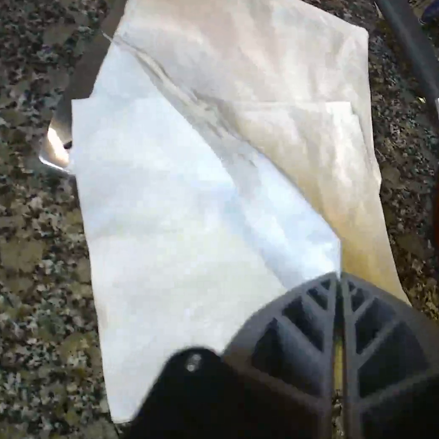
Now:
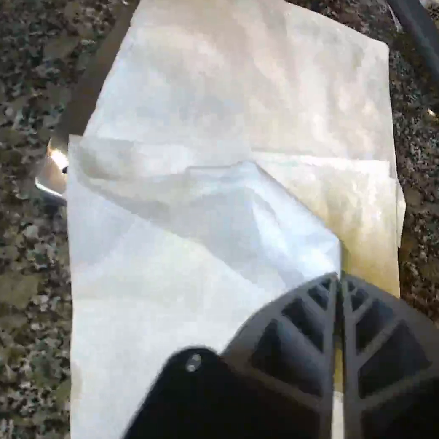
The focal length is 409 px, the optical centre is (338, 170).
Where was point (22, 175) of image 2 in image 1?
[27, 151]
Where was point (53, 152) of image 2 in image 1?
[53, 132]
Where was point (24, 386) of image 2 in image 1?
[31, 342]
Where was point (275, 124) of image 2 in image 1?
[259, 104]
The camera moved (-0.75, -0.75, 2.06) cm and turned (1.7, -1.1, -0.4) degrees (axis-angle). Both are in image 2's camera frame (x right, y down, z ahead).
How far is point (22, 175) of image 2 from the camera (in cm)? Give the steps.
Match in image 1: (27, 151)
Lens distortion: too large to triangulate
Depth ~ 19.1 cm
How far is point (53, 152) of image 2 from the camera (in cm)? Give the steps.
Match in image 1: (53, 132)
Lens distortion: too large to triangulate
Depth ~ 19.5 cm
